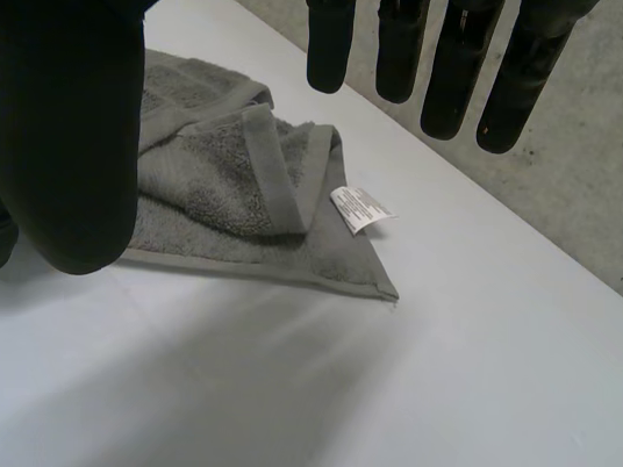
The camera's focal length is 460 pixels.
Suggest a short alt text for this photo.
Robot fingers above a grey towel
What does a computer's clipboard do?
It temporarily holds text or other data that you have copied or cut so you can paste it elsewhere.
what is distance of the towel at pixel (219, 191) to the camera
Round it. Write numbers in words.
twenty-six centimetres
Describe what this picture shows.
A rumpled grey towel with a white tag lies on a smooth white surface beside a rough grey surface, with the black fingers of a gripper reaching in from above.
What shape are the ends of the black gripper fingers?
Rounded
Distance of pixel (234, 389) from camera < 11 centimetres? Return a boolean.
false
